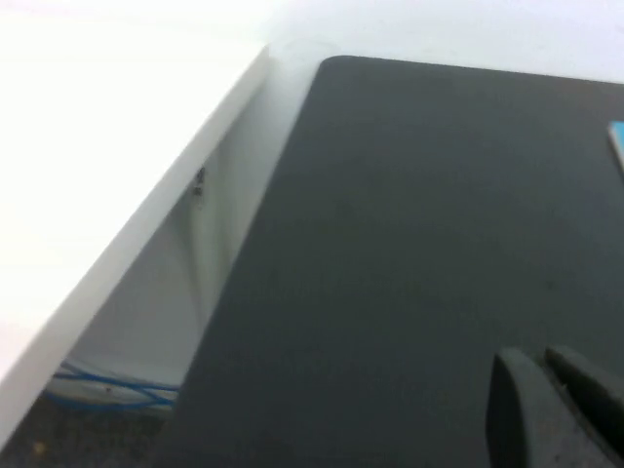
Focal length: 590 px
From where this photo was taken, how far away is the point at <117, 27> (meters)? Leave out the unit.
0.596

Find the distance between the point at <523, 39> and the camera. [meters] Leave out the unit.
0.545

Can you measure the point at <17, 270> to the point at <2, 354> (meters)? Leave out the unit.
0.059

